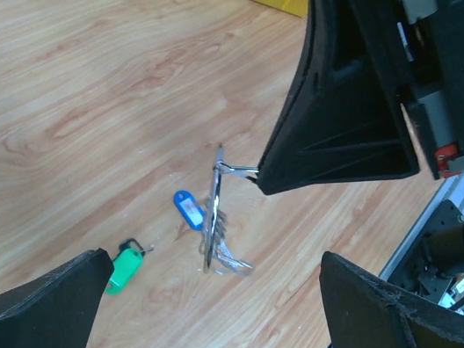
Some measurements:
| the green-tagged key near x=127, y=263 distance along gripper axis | 11.0 centimetres |
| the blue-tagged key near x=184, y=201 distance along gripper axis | 18.7 centimetres |
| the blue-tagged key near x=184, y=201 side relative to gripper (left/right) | Left |
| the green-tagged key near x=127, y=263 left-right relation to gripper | Left |
